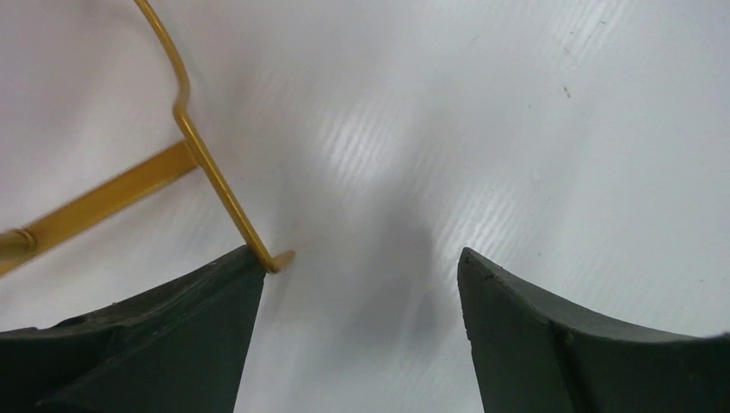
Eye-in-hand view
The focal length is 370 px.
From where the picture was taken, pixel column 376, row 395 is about 0.187 m away.
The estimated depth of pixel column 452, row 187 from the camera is 0.181 m.
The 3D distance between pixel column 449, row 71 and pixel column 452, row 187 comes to 0.055 m.
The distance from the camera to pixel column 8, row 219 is 0.182 m.
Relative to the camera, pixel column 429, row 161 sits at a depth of 0.180 m.
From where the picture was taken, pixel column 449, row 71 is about 0.178 m away.
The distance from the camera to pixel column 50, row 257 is 0.183 m.
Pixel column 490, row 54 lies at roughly 0.177 m from the camera.
